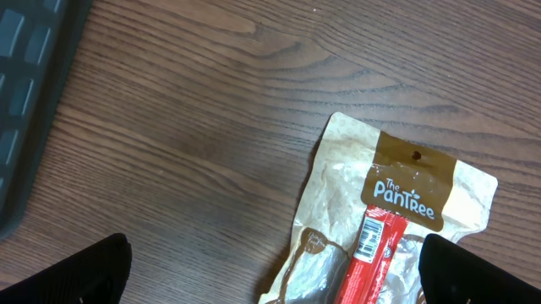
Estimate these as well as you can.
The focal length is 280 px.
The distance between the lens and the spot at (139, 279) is ten inches.
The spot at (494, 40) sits nine inches from the camera.
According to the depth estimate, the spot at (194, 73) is nine inches from the camera.
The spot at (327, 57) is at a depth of nine inches.
